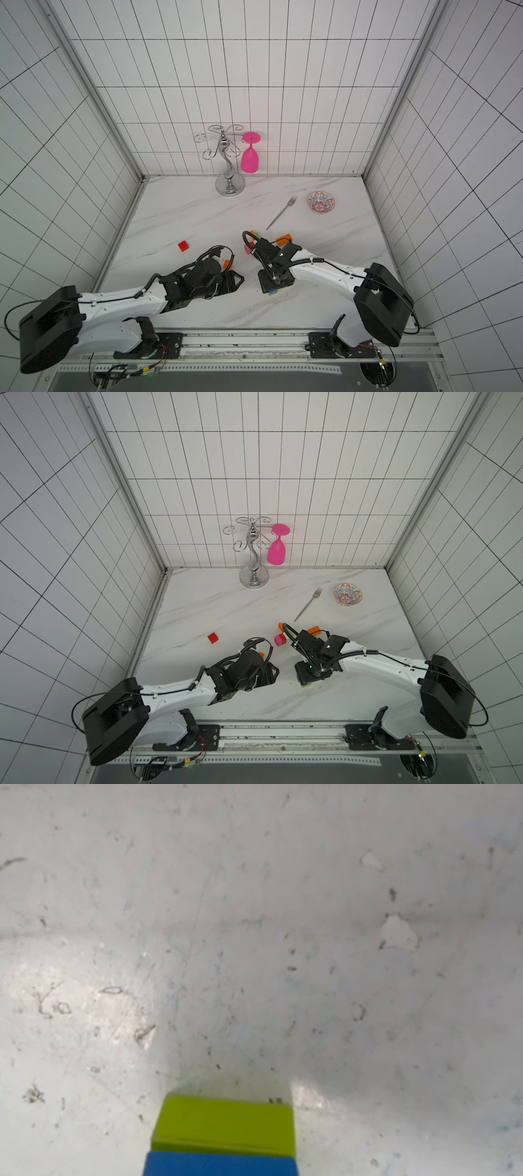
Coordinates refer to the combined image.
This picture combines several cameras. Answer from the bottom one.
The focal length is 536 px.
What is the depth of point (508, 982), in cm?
11.5
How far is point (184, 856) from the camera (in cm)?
11.5
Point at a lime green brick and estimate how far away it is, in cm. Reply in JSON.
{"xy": [225, 1123], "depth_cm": 12.2}
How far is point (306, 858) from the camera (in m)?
0.112
